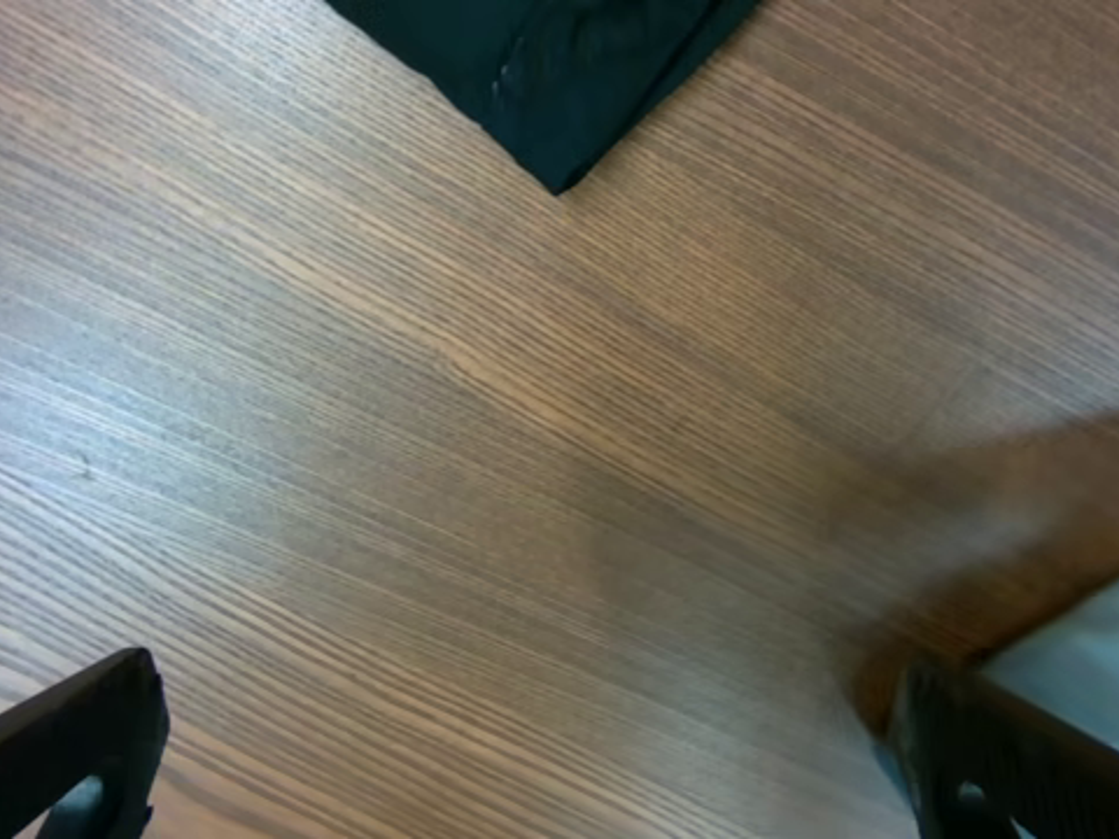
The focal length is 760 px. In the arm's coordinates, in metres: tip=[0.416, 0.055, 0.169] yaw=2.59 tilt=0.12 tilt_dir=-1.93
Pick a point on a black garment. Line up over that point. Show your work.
Black garment: pixel (551, 68)
Where the gripper would land: (546, 346)
Offset right in the image ~ 0.000 m
Offset up in the image ~ 0.086 m
Image right, in the arm's axes = (cos(yaw), sin(yaw)) = (cos(2.59), sin(2.59)) = (-0.852, 0.524)
Image up, in the arm's axes = (-sin(yaw), cos(yaw)) = (-0.524, -0.852)
Move = offset right * image right + offset up * image up = 0.000 * (-0.852, 0.524) + 0.086 * (-0.524, -0.852) = (-0.045, -0.073) m
Goal = tip + move = (0.416, 0.055) + (-0.045, -0.073) = (0.371, -0.018) m
Distance to move = sqrt((-0.045)**2 + (-0.073)**2) = 0.086 m
Lined up to begin with (within 0.02 m)? 0.086 >= 0.02, so no
